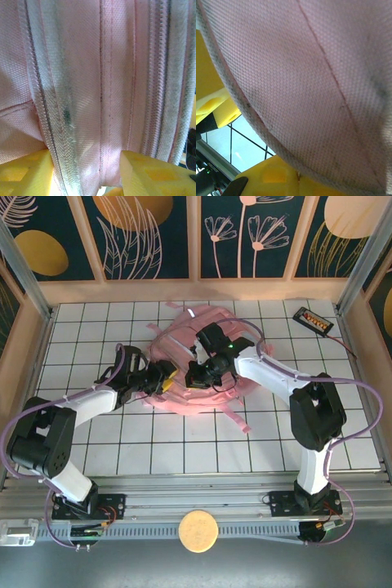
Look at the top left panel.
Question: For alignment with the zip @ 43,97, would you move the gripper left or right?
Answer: left

